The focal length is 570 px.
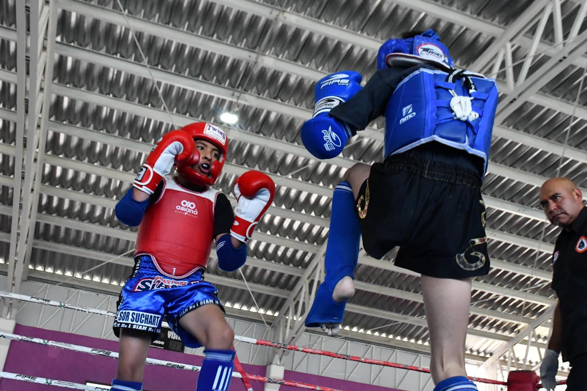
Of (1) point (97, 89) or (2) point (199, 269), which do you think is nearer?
(2) point (199, 269)

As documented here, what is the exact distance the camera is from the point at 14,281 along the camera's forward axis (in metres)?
10.3

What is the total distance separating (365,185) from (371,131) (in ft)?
21.6

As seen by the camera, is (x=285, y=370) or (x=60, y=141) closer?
(x=60, y=141)

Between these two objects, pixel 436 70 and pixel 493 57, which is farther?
pixel 493 57

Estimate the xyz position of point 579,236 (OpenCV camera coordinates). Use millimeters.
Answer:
(1138, 162, 2282)

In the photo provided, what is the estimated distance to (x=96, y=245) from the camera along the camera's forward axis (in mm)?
10947

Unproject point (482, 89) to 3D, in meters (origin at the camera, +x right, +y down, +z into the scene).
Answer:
(0.57, -0.32, 1.74)

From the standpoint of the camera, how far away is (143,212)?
95.2 inches

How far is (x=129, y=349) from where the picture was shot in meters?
2.22

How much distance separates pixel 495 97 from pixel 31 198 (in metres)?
8.89

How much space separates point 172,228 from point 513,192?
832 cm

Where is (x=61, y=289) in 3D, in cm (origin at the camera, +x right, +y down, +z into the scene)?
(-477, 192, 1167)

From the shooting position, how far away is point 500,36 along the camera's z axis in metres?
7.15

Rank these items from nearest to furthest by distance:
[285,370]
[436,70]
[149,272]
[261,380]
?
1. [436,70]
2. [149,272]
3. [261,380]
4. [285,370]

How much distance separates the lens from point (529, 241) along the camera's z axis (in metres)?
10.5

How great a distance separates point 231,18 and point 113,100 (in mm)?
2121

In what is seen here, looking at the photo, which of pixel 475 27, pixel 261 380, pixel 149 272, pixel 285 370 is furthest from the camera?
pixel 285 370

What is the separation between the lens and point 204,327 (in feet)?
7.40

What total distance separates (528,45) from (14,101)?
709cm

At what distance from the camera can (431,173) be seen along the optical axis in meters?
1.59

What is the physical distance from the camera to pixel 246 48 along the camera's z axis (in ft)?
25.0

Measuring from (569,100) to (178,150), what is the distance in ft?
23.7
